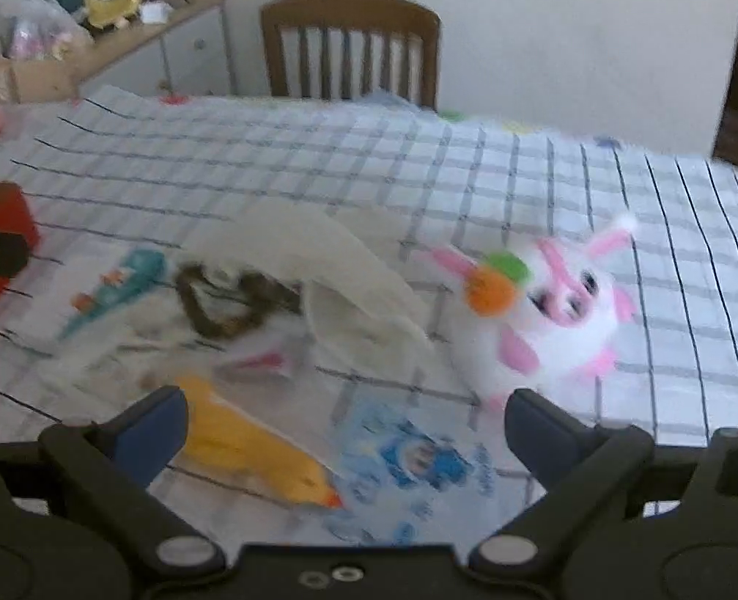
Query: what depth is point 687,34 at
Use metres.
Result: Looks like 1.008 m.
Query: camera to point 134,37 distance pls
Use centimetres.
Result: Estimated at 93.4 cm.
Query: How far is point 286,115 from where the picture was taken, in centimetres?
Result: It's 63.4 cm away.
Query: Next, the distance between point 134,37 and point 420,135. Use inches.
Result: I get 28.4 in.
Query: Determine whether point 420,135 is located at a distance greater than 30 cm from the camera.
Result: yep
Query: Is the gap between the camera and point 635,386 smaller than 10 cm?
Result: nope
